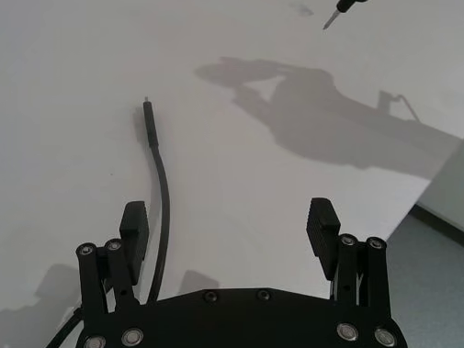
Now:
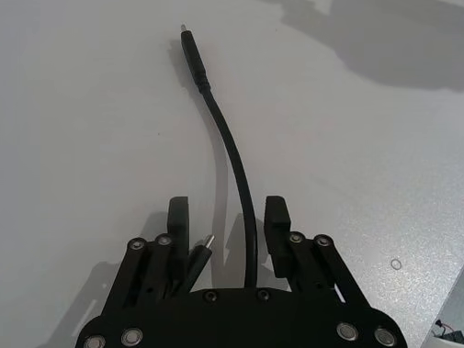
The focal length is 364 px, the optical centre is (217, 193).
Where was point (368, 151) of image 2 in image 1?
[280, 206]
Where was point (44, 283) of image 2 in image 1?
[3, 271]
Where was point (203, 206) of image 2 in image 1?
hidden
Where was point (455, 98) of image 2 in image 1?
[357, 174]
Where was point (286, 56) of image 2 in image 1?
[229, 128]
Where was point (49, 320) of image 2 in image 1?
[0, 300]
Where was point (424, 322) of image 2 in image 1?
hidden
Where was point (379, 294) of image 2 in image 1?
hidden
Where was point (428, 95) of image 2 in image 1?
[336, 170]
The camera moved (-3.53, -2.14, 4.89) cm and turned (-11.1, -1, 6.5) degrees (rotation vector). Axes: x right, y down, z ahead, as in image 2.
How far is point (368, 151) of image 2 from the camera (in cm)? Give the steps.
Match in image 1: (280, 206)
Lens distortion: small
With the camera's turn undone = (280, 206) rotated by (11.1, 1, -6.5) degrees = (285, 127)
Parallax in x = 285 − 368 = -83 px
Pixels from centre = 285 − 217 = 68 px
Depth = (focal length × move right − pixels from centre × move ahead) / parallax = (364 × (-3.53) − 68 × 4.89) / (-83) = (-1284.92 − 332.52) / (-83) = -1617.44 / (-83) = 19.5 cm
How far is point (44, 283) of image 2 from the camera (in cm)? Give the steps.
Match in image 1: (3, 271)
Lens distortion: small
With the camera's turn undone = (3, 271) rotated by (11.1, 1, -6.5) degrees = (23, 221)
Parallax in y = 221 − 283 = -62 px
Pixels from centre = 221 − 193 = 28 px
Depth = (focal length × move down − pixels from centre × move ahead) / parallax = (364 × (-2.14) − 28 × 4.89) / (-62) = (-778.96 − 136.92) / (-62) = -915.88 / (-62) = 14.8 cm
